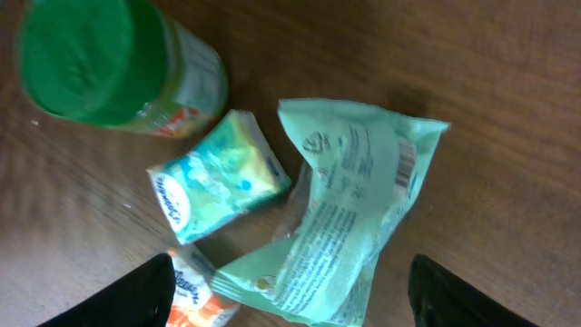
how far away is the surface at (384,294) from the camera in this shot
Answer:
Around 16.4 centimetres
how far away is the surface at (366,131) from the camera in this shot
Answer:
Around 12.9 centimetres
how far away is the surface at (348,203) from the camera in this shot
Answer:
Around 12.2 centimetres
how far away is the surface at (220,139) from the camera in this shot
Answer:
Around 16.0 centimetres
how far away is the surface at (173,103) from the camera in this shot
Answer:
Around 14.9 centimetres
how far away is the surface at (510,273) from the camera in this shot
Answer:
Around 14.6 centimetres
